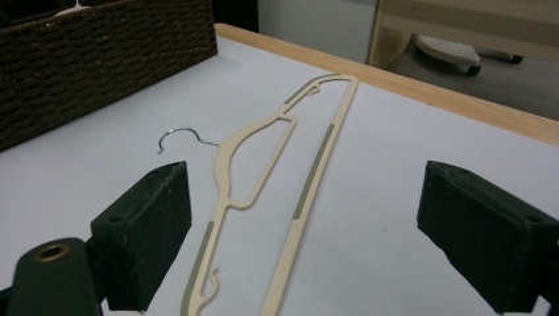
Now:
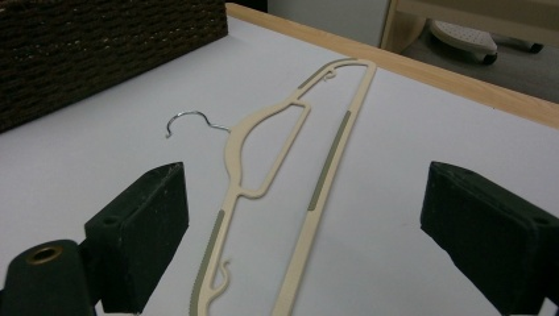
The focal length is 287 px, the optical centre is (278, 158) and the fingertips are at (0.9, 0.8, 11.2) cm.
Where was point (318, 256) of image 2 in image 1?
[303, 262]
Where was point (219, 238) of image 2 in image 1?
[208, 248]
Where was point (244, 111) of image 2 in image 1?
[233, 126]
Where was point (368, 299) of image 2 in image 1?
[353, 300]
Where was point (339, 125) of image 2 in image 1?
[323, 138]
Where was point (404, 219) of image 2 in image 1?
[386, 224]
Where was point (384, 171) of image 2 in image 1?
[366, 180]
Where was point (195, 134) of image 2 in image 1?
[186, 150]
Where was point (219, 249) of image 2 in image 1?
[209, 258]
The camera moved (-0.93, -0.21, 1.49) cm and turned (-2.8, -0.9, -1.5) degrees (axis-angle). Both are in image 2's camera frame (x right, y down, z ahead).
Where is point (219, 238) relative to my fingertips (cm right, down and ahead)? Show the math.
Same point in image 1: (208, 248)
Lens distortion: small
Corrected for the turn = (208, 248) rotated by (2.8, 0.9, 1.5) degrees = (212, 231)
Parallax in x = 212 - 219 = -7 px, too small to triangulate
Depth: about 23.5 cm
Right of the camera = (x - centre x) * depth / focal length = (219 - 278) * 23.5 / 287 = -4.8 cm
Down from the camera = (y - centre y) * depth / focal length = (238 - 158) * 23.5 / 287 = 6.6 cm
Offset = (right, down, depth) - fingertips = (-4.8, 6.6, 23.5) - (0.9, 0.8, 11.2) = (-5.7, 5.8, 12.3) cm
Between the fingers? no
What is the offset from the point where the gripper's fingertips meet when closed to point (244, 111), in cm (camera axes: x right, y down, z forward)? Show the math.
Same point in image 1: (233, 126)
Lens distortion: small
Corrected for the turn = (233, 126) rotated by (2.8, 0.9, 1.5) degrees = (238, 111)
Parallax in x = 238 - 244 = -6 px, too small to triangulate
Depth: about 35.3 cm
Right of the camera = (x - centre x) * depth / focal length = (244 - 278) * 35.3 / 287 = -4.2 cm
Down from the camera = (y - centre y) * depth / focal length = (111 - 158) * 35.3 / 287 = -5.8 cm
Offset = (right, down, depth) - fingertips = (-4.2, -5.8, 35.3) - (0.9, 0.8, 11.2) = (-5.1, -6.6, 24.1) cm
Between the fingers? no
